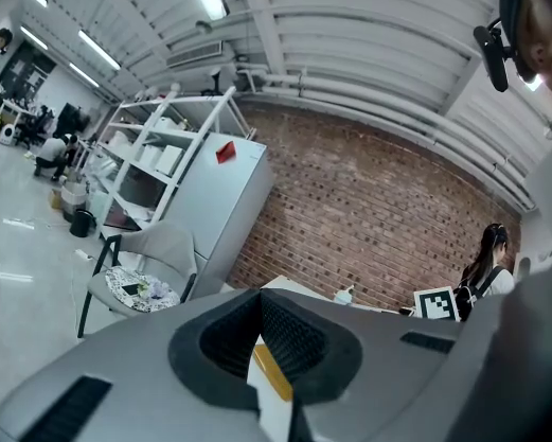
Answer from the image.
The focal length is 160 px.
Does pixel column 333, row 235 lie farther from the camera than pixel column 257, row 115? nope
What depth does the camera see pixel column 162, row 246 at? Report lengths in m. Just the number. 0.90
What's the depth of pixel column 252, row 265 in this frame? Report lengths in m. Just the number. 1.55
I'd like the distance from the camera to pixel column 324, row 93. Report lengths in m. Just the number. 1.42
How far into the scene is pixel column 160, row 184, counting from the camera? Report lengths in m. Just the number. 1.75
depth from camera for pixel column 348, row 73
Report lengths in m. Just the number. 1.37
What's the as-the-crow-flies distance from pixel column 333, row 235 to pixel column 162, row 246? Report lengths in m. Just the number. 1.39
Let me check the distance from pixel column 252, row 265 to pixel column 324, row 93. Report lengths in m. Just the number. 1.98
